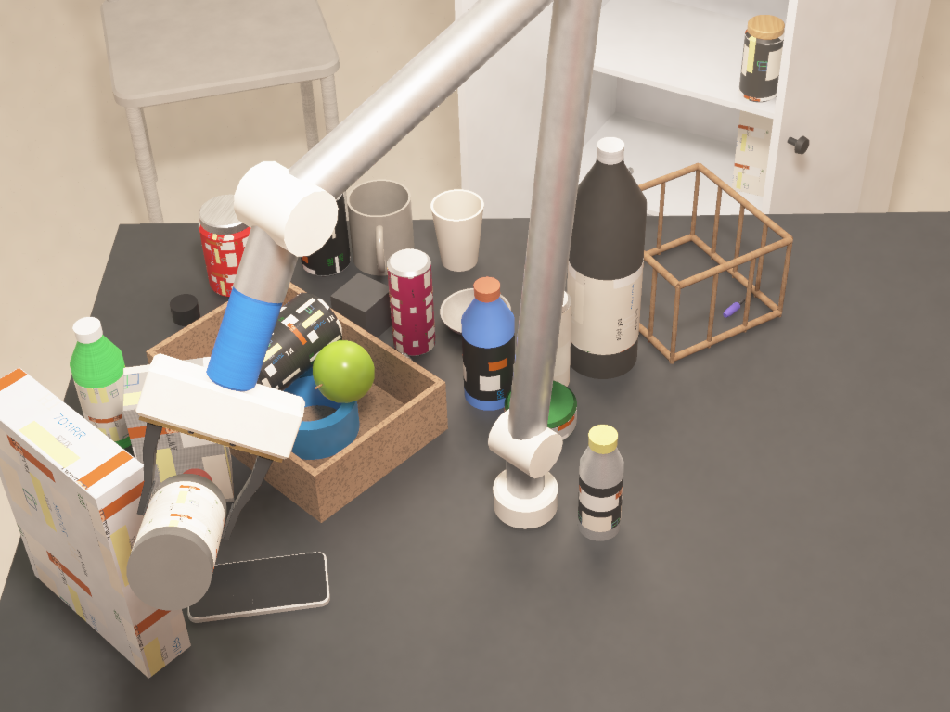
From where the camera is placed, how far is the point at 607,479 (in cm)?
151.5

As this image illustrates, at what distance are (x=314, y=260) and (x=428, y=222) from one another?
18.9 cm

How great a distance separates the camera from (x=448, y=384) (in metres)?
1.771

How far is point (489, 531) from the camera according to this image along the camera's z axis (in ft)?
5.228

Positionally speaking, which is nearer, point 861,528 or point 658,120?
point 861,528

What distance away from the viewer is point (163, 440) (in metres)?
1.556

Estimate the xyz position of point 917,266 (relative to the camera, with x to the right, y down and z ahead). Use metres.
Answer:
(0.583, -0.118, 1.916)

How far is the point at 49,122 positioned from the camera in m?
3.540

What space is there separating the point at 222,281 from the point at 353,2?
2240 mm

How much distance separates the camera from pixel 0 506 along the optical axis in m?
2.604

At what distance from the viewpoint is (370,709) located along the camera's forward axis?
4.681ft

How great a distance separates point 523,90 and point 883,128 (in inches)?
24.69

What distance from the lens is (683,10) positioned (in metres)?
2.735

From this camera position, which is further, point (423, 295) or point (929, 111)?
point (929, 111)

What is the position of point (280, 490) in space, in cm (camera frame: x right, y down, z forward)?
(-22.0, 15.3, 164.4)

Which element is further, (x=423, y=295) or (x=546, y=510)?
(x=423, y=295)

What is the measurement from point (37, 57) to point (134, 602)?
106.94 inches
